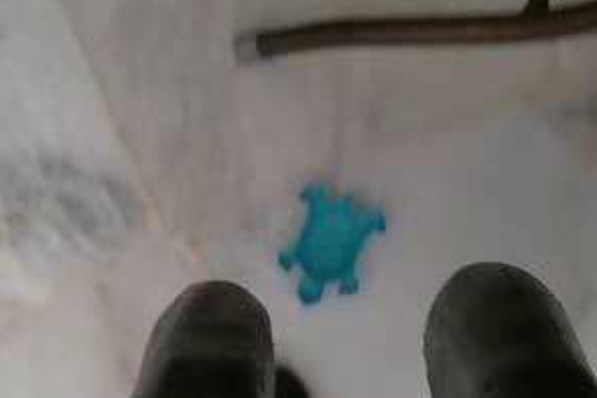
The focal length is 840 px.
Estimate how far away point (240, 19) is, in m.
0.661
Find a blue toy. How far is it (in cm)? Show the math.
Location: (334, 238)
Endpoints: (308, 306), (349, 194)
Span in pixels = sqrt((349 - 308)**2 + (306 - 194)**2) = 119 px
Real span ~ 9.4 cm
Distance = focal length * real span / span in pixels = 840 * 9.4 / 119 = 66.4 cm
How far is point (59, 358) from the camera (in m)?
0.635
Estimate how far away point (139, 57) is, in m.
0.655
